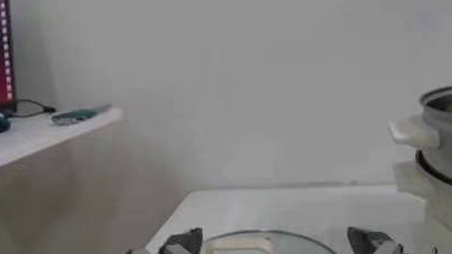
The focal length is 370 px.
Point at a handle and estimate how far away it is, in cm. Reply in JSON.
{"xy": [412, 133], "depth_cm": 39.0}
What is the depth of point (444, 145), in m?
0.363
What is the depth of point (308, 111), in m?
0.736
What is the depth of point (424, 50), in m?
0.666
